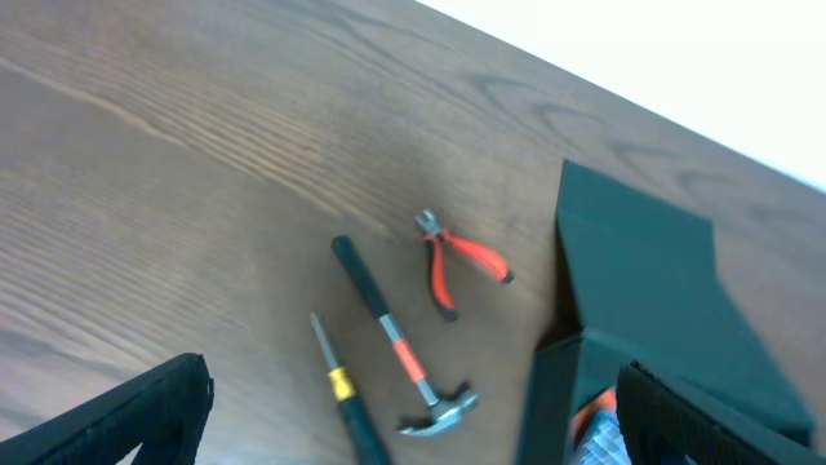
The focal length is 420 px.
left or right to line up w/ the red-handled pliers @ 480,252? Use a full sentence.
The red-handled pliers @ 480,252 lies to the gripper's right.

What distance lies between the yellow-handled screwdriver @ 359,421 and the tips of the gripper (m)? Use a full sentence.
The Euclidean distance from the gripper fingertips to the yellow-handled screwdriver @ 359,421 is 0.238 metres.

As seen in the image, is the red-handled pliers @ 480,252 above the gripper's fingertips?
Yes.

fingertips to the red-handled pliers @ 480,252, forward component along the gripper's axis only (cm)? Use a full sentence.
The forward distance from the fingertips along the gripper's pointing direction to the red-handled pliers @ 480,252 is 28.1 centimetres.

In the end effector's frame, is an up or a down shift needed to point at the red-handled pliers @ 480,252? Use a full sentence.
For pointing at the red-handled pliers @ 480,252, the required vertical shift in the gripper frame is down.

